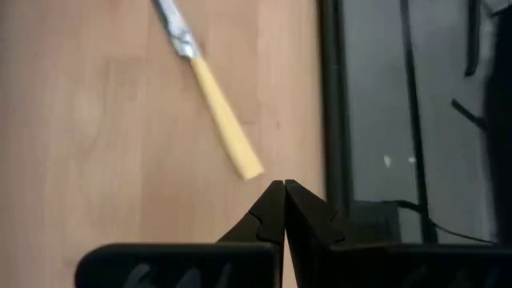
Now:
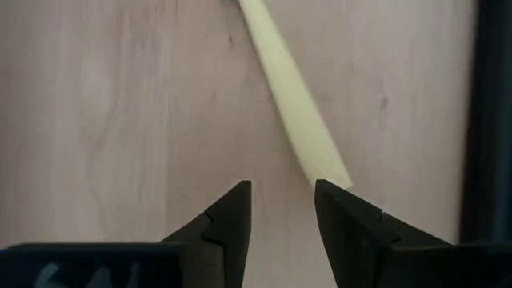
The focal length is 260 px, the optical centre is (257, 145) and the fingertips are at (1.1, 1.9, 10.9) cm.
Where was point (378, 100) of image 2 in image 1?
[274, 123]
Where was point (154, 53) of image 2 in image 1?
[132, 89]
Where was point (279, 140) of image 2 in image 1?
[216, 149]
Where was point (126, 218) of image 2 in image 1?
[109, 209]
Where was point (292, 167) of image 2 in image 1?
[226, 166]
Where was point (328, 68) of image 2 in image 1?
[245, 104]
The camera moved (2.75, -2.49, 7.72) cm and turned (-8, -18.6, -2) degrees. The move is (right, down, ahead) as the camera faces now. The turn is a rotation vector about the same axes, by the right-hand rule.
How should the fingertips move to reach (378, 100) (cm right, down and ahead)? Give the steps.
Match in image 1: (274, 123)
Lens distortion: small, but there's too little parallax to triangulate reliably
Depth by eye: about 14.0 cm
Right of the camera = (x - centre x) * depth / focal length = (378 - 257) * 14.0 / 260 = 6.5 cm
Down from the camera = (y - centre y) * depth / focal length = (100 - 145) * 14.0 / 260 = -2.4 cm
Offset = (right, down, depth) - fingertips = (6.5, -2.4, 14.0) - (1.1, 1.9, 10.9) = (5.4, -4.3, 3.1) cm
Between the fingers? no
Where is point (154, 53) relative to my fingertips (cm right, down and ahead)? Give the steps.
Match in image 1: (132, 89)
Lens distortion: small
Without the rotation = (132, 89) rotated by (8, 18.6, 2) degrees = (224, 54)
Shift in x = 224 - 154 = 70 px
Pixels from centre = 224 - 257 = -33 px
Depth = (focal length * move right - pixels from centre * move ahead) / shift = (260 * 2.75 - (-33) * 7.72) / 70 = (715 - (-254.76)) / 70 = 969.76 / 70 = 13.9 cm
Right of the camera = (x - centre x) * depth / focal length = (154 - 257) * 13.9 / 260 = -5.5 cm
Down from the camera = (y - centre y) * depth / focal length = (53 - 145) * 13.9 / 260 = -4.9 cm
Offset = (right, down, depth) - fingertips = (-5.5, -4.9, 13.9) - (1.1, 1.9, 10.9) = (-6.6, -6.8, 3.0) cm
Between the fingers? no
